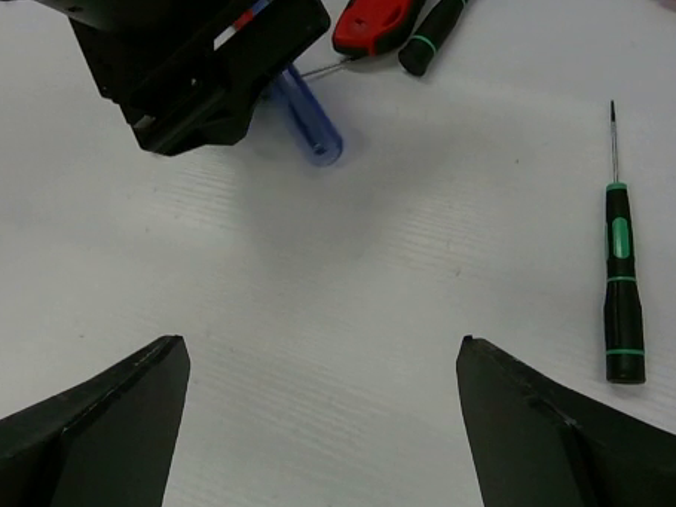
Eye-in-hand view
Robot self-check: advance 30 centimeters in gripper direction; still short of the matching black-and-green screwdriver at (x=418, y=54)? Return a boolean. False
Does the matching black-and-green screwdriver at (x=418, y=54) appear on the left or right relative to the tool tip? Right
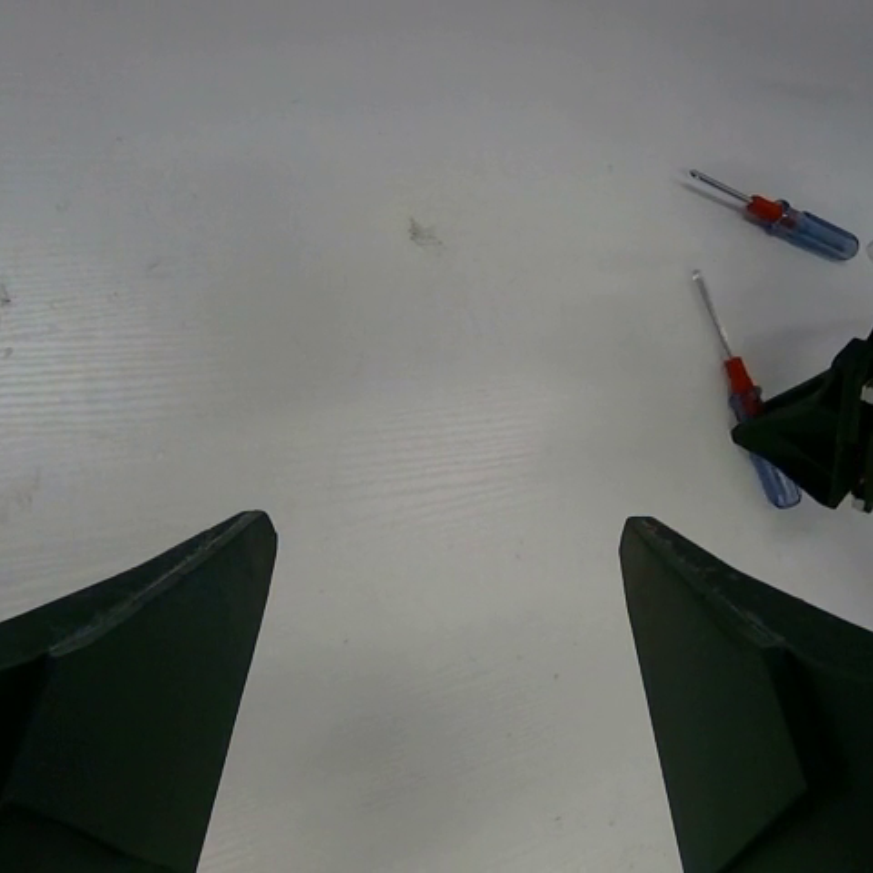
Robot self-check: advance 56 centimeters in gripper direction; still short of the screwdriver at (x=777, y=217)? Return a boolean. False
Does the screwdriver at (x=777, y=217) appear on the left or right relative to the tool tip? Right
